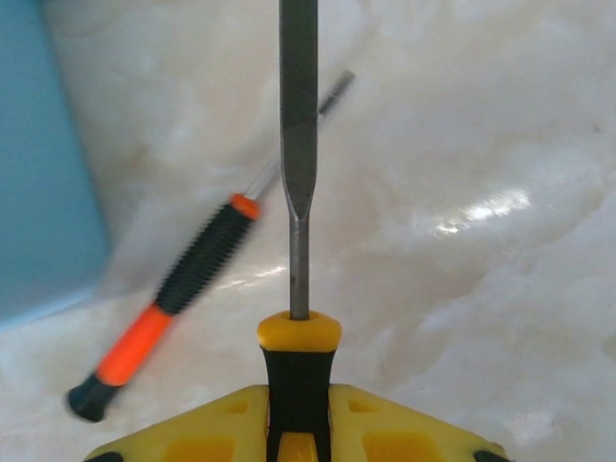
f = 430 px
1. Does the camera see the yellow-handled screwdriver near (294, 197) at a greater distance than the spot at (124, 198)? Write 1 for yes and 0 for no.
0
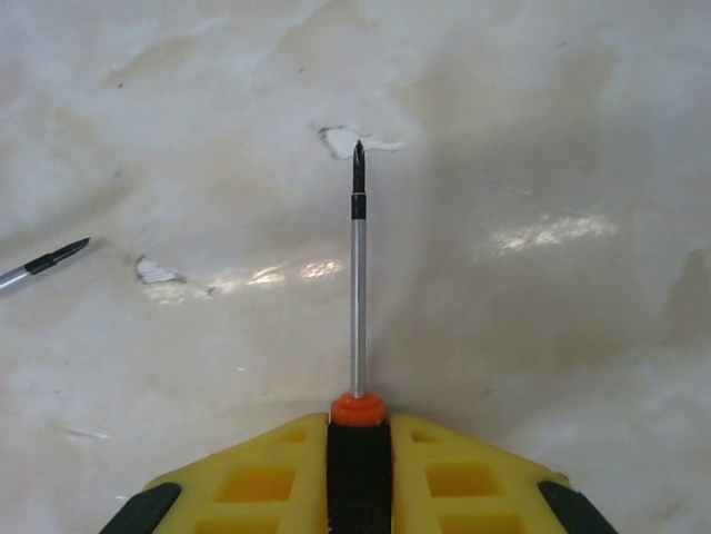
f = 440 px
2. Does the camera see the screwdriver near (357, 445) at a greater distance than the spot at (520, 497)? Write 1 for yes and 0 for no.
1
